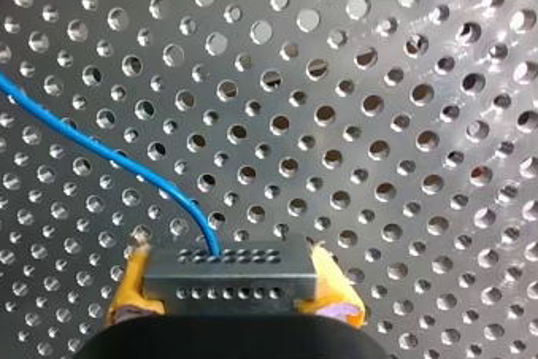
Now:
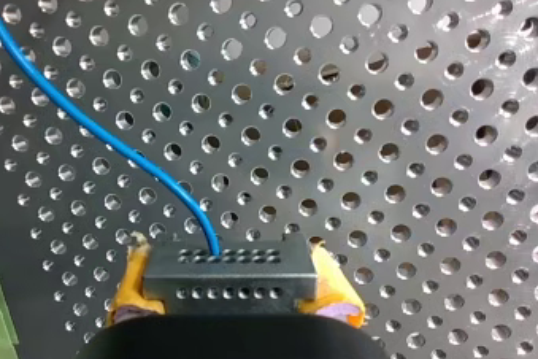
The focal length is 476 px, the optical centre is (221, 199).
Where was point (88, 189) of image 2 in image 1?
[34, 198]
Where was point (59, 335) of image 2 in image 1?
[12, 346]
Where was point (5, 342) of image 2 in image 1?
out of view
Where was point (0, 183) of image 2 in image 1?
out of view
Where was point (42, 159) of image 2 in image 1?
out of view
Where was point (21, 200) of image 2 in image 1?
out of view
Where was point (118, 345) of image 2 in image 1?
on the gripper
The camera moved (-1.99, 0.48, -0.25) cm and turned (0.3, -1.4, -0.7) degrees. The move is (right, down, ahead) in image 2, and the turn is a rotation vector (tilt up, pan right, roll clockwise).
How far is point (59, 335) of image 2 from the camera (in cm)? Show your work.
In image 1: (12, 346)
Lens distortion: small
Without the rotation = (12, 346) rotated by (-0.3, 1.4, 0.7) degrees = (24, 345)
Shift in x = 24 − 59 = -35 px
Pixels from centre = 24 − 221 = -197 px
Depth = (focal length × move right − pixels from centre × move ahead) / shift = (476 × (-1.99) − (-197) × (-0.25)) / (-35) = (-947.24 − 49.25) / (-35) = -996.49 / (-35) = 28.5 cm
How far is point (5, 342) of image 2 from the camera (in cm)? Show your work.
In image 1: out of view, so can't triangulate
Depth ≈ 29.9 cm
